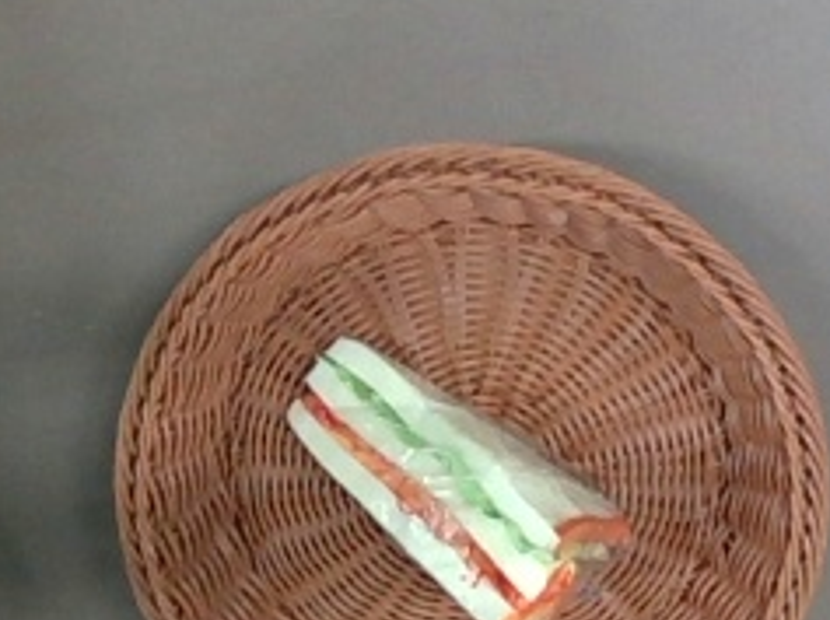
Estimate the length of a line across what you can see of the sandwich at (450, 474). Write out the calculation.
Actual span: about 6.1 cm
Edge pixels: (390, 538), (498, 424)
Span in pixels = sqrt((498 - 390)^2 + (538 - 424)^2) = 157 px
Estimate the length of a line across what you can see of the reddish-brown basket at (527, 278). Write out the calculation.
Actual span: about 28.9 cm
Edge pixels: (117, 481), (828, 481)
Span in pixels = 828 - 117 = 711 px
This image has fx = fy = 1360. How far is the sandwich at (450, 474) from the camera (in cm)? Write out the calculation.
Depth = focal length * actual span / span in pixels = 1360 * 6.1 / 157 = 52.8 cm
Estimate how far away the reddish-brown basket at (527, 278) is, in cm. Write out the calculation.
Depth = focal length * actual span / span in pixels = 1360 * 28.9 / 711 = 55.3 cm
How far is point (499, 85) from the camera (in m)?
0.575
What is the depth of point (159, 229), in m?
0.589
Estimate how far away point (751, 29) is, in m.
0.569
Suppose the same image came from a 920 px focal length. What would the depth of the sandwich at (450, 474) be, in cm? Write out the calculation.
Depth = focal length * actual span / span in pixels = 920 * 6.1 / 157 = 35.7 cm
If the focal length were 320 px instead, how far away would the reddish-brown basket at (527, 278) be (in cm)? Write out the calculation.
Depth = focal length * actual span / span in pixels = 320 * 28.9 / 711 = 13.0 cm
